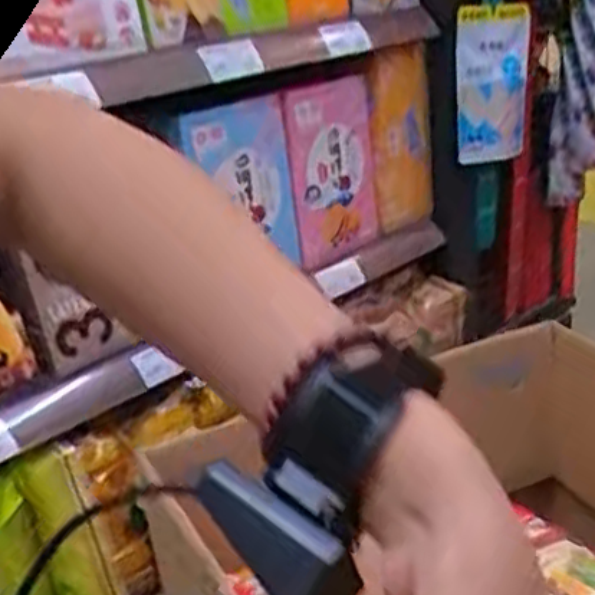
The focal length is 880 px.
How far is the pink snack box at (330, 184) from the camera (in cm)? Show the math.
Endpoints: (322, 82), (344, 256)
True size ~ 22.6 cm
Apparent size = sqrt((344 - 322)**2 + (256 - 82)**2) = 175 px
Depth = focal length * true size / apparent size = 880 * 22.6 / 175 = 113.6 cm
